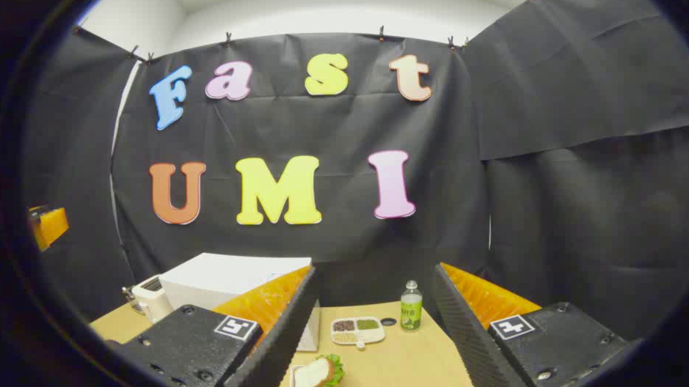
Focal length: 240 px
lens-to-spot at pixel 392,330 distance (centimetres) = 58.2
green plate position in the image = not in frame
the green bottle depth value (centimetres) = 54.9
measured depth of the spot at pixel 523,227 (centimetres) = 68.7
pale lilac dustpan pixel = no pale lilac dustpan in this image
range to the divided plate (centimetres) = 59.0
